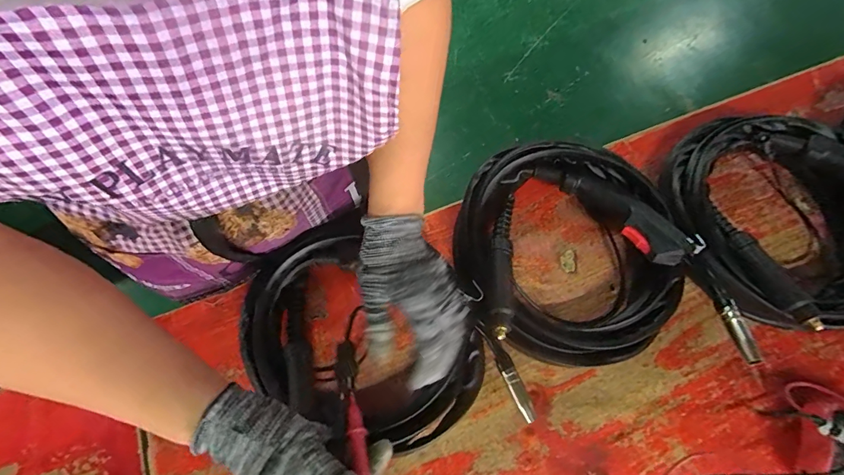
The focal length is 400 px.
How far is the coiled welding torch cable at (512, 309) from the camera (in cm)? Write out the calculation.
Opposite edges: (452, 249), (693, 249)
Physical size ≈ 28.9 cm
Apparent size = 693 - 452 = 241 px
Distance = focal length × physical size / apparent size = 400 × 28.9 / 241 = 48.0 cm
